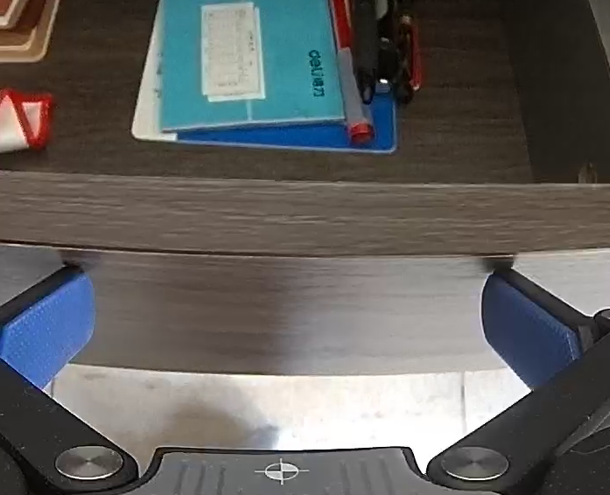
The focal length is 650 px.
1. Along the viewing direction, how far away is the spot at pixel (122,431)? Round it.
66 cm.
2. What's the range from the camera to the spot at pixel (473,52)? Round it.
31 cm.
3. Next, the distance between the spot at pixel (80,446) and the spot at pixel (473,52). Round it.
29 cm.
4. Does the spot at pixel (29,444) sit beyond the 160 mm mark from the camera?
No.
